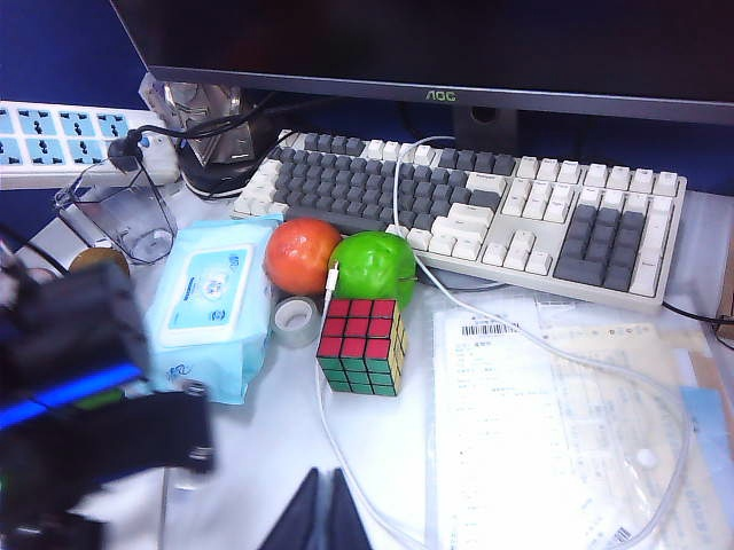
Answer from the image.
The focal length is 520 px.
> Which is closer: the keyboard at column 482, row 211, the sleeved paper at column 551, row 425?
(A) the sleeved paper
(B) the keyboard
(A)
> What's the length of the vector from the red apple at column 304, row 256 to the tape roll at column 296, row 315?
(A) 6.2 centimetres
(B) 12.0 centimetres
(A)
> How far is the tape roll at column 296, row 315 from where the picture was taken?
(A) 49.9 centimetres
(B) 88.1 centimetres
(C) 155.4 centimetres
(A)
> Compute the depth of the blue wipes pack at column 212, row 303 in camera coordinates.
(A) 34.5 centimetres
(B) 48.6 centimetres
(B)
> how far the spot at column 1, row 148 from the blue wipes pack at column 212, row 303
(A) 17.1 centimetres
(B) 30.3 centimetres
(B)
